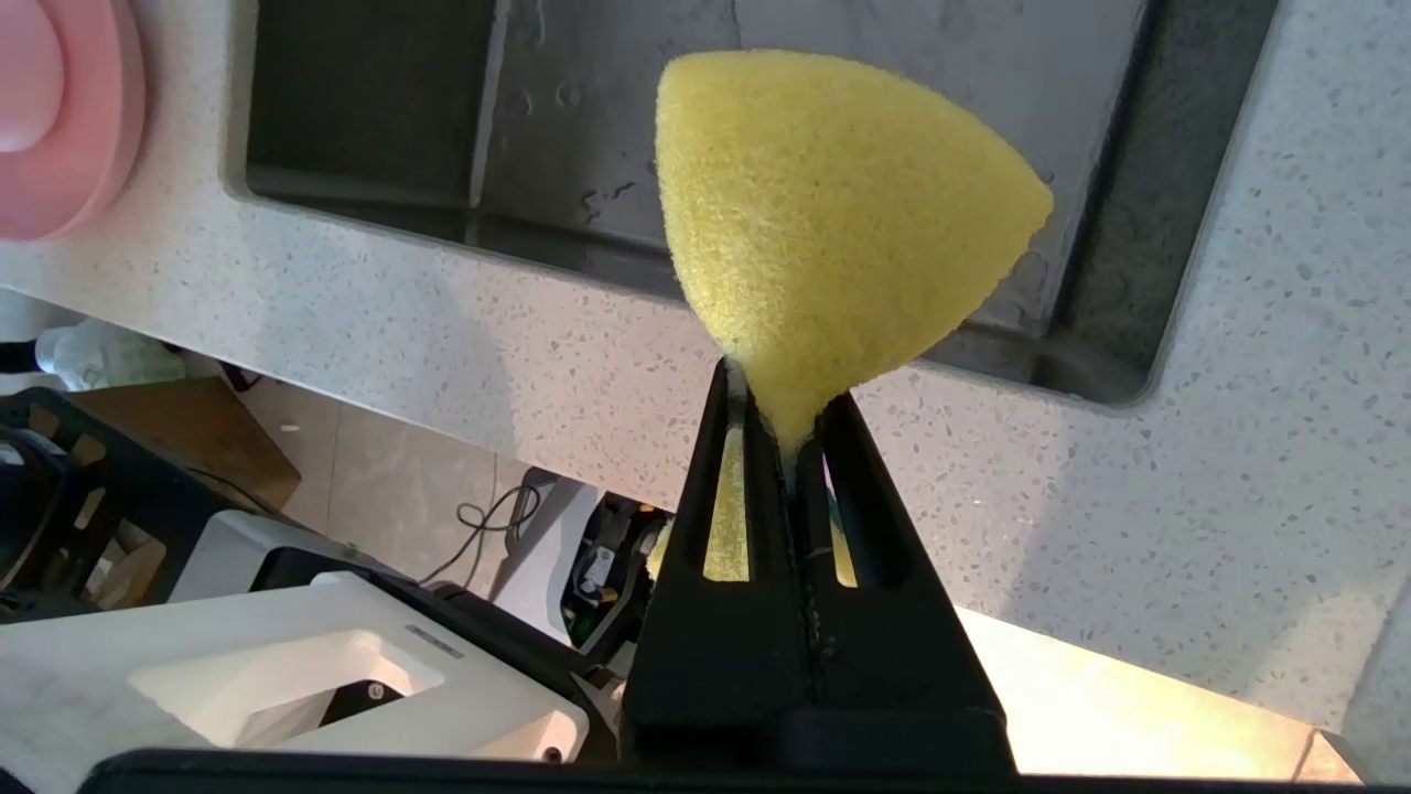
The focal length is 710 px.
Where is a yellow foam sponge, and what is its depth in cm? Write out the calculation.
Position in the image: (854, 205)
Edges: (709, 52), (933, 344)
Span in pixels = √((933 - 709)² + (344 - 52)²) = 368 px
Real span ≈ 5.7 cm
Depth = focal length · real span / span in pixels = 710 · 5.7 / 368 = 11.0 cm
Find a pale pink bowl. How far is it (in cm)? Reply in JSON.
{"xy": [61, 178], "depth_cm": 44.5}
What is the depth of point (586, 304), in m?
0.357
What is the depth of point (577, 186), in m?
0.585
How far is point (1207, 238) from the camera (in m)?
0.289
